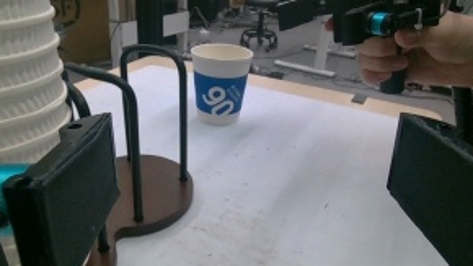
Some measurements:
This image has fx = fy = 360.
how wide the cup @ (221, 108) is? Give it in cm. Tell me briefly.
Approximately 6.4 centimetres.
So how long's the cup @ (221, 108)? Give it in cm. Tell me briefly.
Roughly 11.0 centimetres.
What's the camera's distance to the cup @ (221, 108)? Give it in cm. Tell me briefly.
Roughly 45.2 centimetres from the viewpoint.
